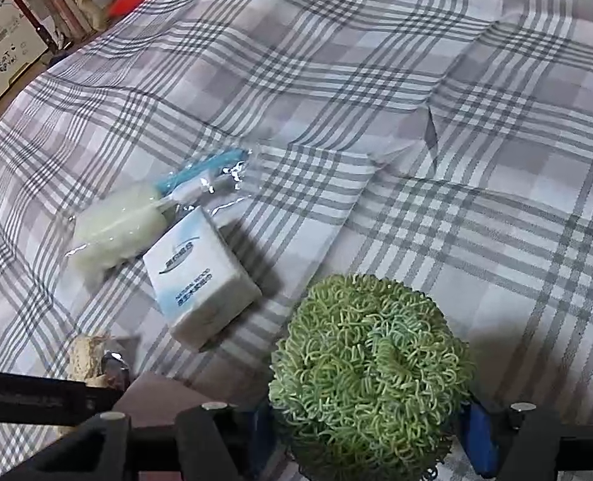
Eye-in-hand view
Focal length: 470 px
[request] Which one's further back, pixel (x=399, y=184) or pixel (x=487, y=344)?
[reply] pixel (x=399, y=184)
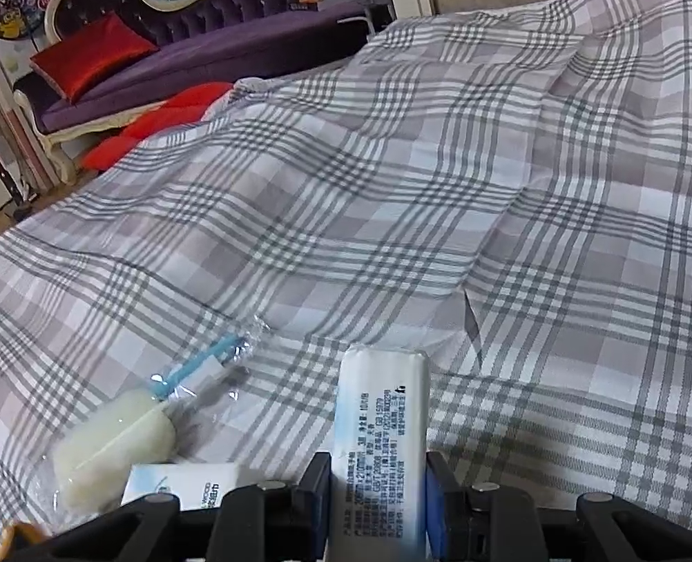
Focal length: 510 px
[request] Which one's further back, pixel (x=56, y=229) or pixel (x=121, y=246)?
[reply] pixel (x=56, y=229)
